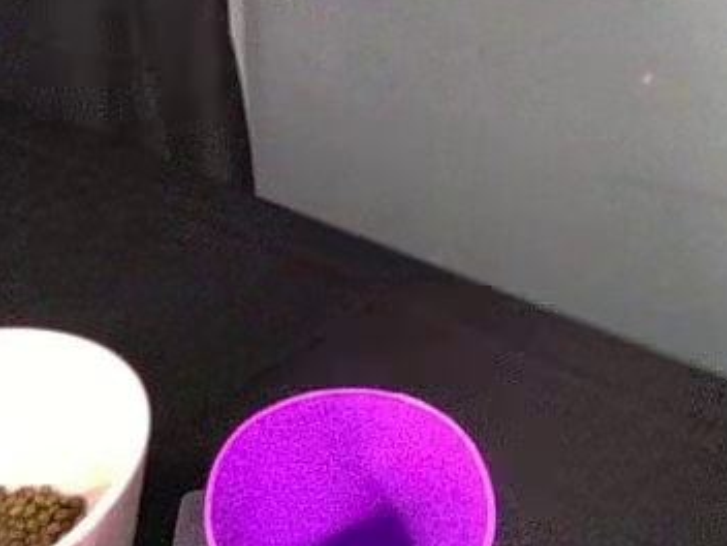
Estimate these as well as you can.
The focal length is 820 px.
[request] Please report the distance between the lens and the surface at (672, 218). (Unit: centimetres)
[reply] 70.2 centimetres
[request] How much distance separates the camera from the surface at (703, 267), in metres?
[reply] 0.702 metres
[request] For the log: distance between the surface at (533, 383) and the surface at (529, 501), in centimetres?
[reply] 6.8 centimetres
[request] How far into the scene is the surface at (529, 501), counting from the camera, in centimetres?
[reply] 33.5 centimetres
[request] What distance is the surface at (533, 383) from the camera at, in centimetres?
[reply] 39.0 centimetres
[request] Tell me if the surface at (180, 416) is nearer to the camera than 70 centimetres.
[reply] Yes
